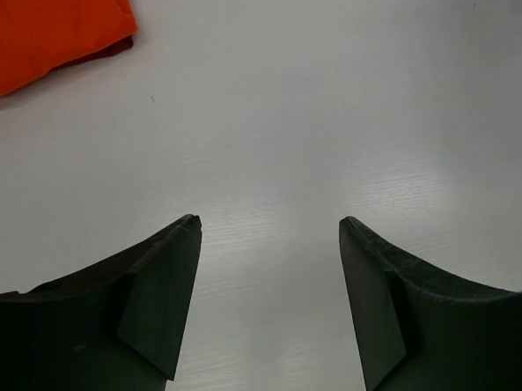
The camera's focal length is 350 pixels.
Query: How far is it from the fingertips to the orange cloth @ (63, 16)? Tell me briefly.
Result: Estimated at 34.0cm.
